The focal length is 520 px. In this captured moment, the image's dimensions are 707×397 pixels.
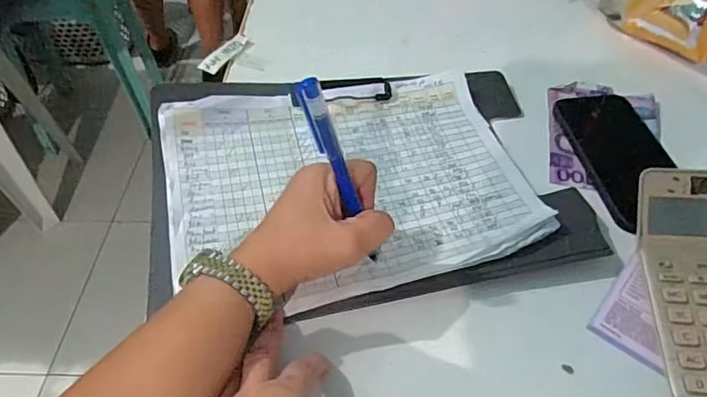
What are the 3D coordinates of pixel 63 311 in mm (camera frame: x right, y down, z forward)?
(-715, 278, 1278)

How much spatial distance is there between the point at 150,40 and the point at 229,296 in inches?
65.29

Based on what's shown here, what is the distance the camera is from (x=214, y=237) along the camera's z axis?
404mm

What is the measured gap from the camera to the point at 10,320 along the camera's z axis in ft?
4.012

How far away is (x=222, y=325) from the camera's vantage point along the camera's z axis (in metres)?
0.296

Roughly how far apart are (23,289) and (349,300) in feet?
3.900

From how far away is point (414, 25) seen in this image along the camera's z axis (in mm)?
643

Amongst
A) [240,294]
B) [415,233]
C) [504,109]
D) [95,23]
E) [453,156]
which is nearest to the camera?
[240,294]

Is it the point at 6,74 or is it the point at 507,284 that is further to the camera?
the point at 6,74

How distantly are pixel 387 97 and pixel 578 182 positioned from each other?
0.633 ft

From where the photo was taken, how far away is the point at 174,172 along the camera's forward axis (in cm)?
43.7

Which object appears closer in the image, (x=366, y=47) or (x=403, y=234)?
(x=403, y=234)

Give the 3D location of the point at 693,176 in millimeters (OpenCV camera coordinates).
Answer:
(250, -16, 381)

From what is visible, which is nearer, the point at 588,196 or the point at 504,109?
the point at 588,196

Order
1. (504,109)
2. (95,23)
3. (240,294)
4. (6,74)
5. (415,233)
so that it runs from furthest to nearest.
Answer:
(95,23), (6,74), (504,109), (415,233), (240,294)

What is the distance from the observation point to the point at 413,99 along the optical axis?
51.2 cm

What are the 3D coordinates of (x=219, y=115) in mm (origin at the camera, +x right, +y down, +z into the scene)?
(-122, -76, 470)

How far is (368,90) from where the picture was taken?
0.512 m

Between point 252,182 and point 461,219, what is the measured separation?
0.176m

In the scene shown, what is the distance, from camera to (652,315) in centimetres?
35.5

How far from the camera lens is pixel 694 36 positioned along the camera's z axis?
0.534 metres

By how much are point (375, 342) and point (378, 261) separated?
0.201 ft

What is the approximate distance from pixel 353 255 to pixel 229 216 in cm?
13.4
